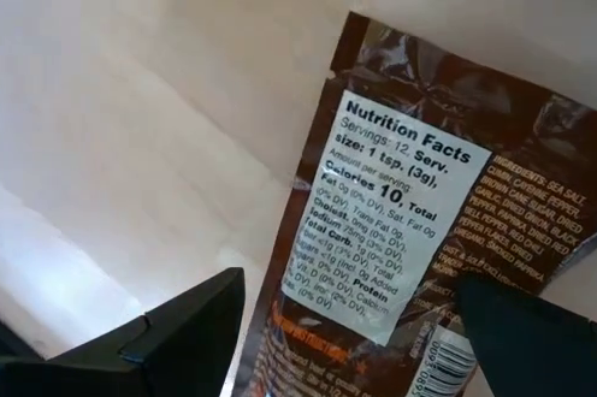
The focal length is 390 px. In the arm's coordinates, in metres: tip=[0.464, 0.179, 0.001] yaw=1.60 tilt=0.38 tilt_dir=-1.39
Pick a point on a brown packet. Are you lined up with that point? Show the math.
Brown packet: pixel (409, 238)
Going straight down, the gripper lands at: (351, 286)
Gap right in the image ~ 0.015 m
Gap up in the image ~ 0.018 m
Image right, in the arm's axes = (cos(yaw), sin(yaw)) = (cos(1.60), sin(1.60)) = (-0.029, 1.000)
Image up, in the arm's axes = (-sin(yaw), cos(yaw)) = (-1.000, -0.029)
Move = gap right * image right + gap up * image up = 0.015 * (-0.029, 1.000) + 0.018 * (-1.000, -0.029) = (-0.018, 0.014) m
New position = tip + move = (0.464, 0.179) + (-0.018, 0.014) = (0.446, 0.193) m
Distance to move = sqrt((-0.018)**2 + 0.014**2) = 0.023 m
Lined up (within 0.02 m)? 0.023 >= 0.02, so no
